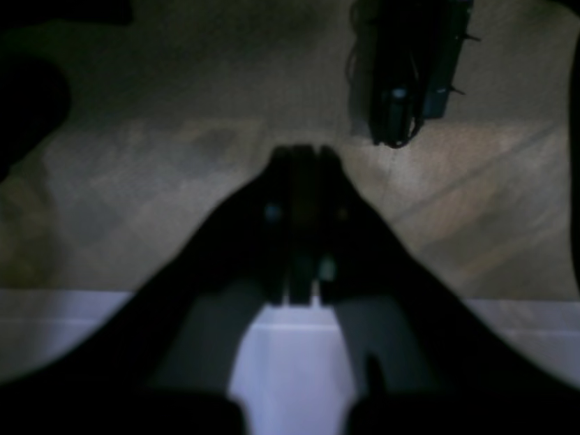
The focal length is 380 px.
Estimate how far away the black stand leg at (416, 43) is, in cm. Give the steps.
Physical span: about 12.3 cm
Opposite edges: (376, 39), (460, 48)
Apparent span = sqrt((460 - 376)^2 + (48 - 39)^2) = 84 px
Depth = focal length * physical span / apparent span = 380 * 12.3 / 84 = 55.6 cm
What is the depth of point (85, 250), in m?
1.02
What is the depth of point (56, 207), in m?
0.90
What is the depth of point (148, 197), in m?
0.87
